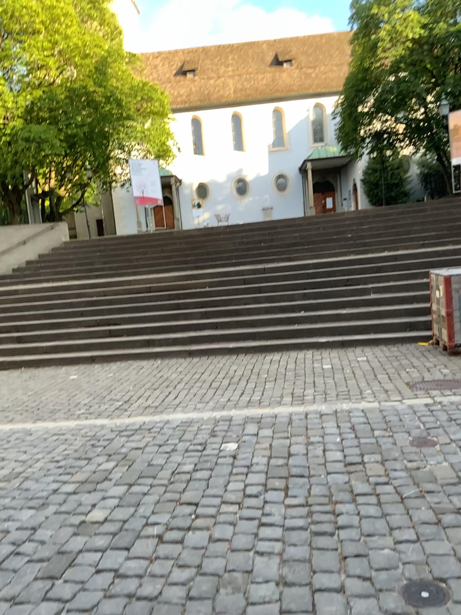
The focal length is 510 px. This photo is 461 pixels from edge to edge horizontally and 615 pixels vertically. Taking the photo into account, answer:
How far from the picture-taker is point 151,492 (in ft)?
10.5

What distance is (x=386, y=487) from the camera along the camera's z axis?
9.75 feet

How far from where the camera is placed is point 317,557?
229 centimetres

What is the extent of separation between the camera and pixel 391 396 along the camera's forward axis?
190 inches

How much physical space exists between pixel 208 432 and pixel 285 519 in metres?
1.76

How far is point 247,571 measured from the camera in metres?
2.21

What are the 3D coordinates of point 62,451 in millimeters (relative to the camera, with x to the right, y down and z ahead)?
(-1375, 1241, 4199)

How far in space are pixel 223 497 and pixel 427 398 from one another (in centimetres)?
248

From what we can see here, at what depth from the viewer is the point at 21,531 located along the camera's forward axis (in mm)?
2826

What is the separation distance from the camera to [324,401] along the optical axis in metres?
4.91

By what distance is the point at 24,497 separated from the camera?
3.31m

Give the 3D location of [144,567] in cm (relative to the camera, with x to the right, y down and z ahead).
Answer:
(-39, 122, 235)

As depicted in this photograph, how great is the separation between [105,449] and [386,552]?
101 inches

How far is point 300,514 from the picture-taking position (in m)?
2.73

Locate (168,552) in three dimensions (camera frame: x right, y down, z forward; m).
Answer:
(-0.29, 1.21, 2.44)
